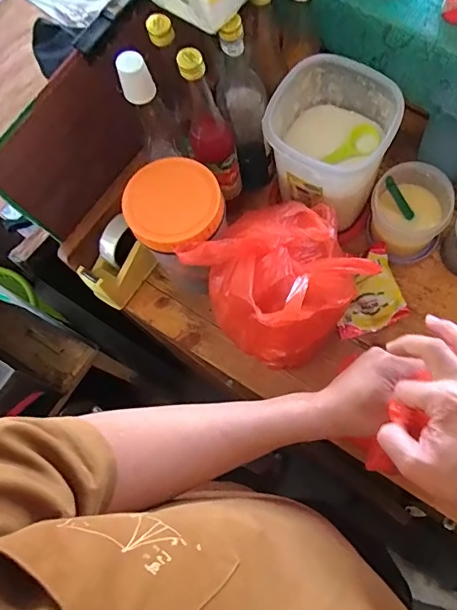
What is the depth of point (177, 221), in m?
0.585
